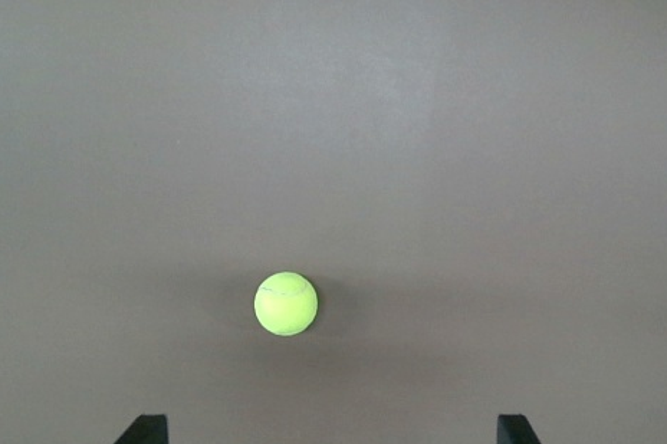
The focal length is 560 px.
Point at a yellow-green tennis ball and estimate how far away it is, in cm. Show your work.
Pixel: (286, 296)
Endpoints: (286, 272), (286, 335)
Span in the image = 335 - 272 = 63 px
True span ≈ 6.3 cm
Depth = focal length * true span / span in the image = 560 * 6.3 / 63 = 56.0 cm
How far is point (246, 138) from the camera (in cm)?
58.4
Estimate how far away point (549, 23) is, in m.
0.571
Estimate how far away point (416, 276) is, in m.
0.606
